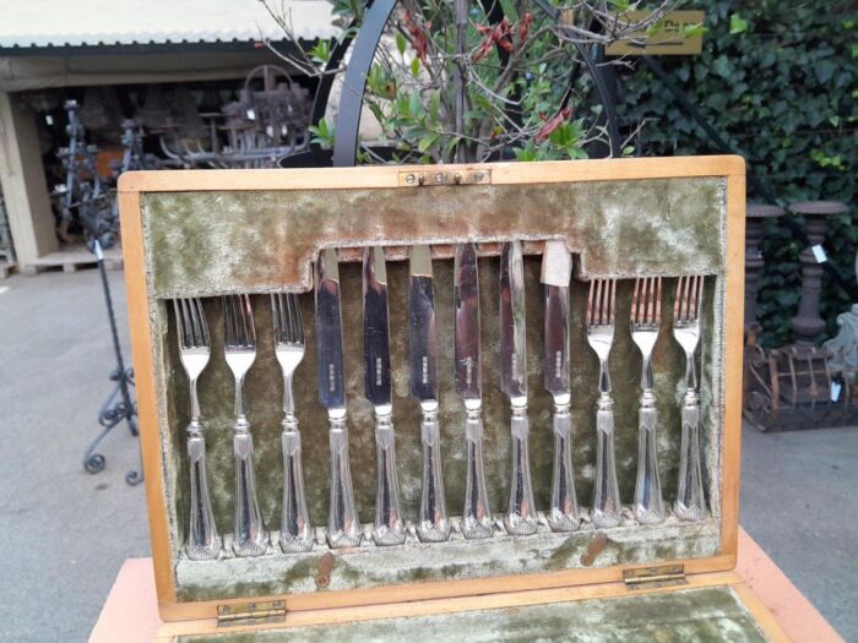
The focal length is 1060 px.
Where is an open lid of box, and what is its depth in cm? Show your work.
Position in the image: (439, 216)
Edges: (140, 382), (738, 338)
Span in the image = sqrt((738 - 140)^2 + (382 - 338)^2) = 600 px
Physical span: about 41.4 cm
Depth = focal length * physical span / span in the image = 1060 * 41.4 / 600 = 73.1 cm
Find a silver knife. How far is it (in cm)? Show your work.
Position in the image: (335, 401)
Edges: (325, 251), (345, 545)
Span in the image = sqrt((345 - 325)^2 + (545 - 251)^2) = 295 px
Physical span: about 20.2 cm
Depth = focal length * physical span / span in the image = 1060 * 20.2 / 295 = 72.6 cm
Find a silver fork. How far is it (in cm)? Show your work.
Position in the image: (243, 440)
Edges: (235, 295), (250, 555)
Span in the image = sqrt((250 - 235)^2 + (555 - 295)^2) = 260 px
Physical span: about 17.9 cm
Depth = focal length * physical span / span in the image = 1060 * 17.9 / 260 = 73.0 cm
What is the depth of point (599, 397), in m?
0.76
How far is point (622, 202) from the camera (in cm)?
73.0
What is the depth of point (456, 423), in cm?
76.1
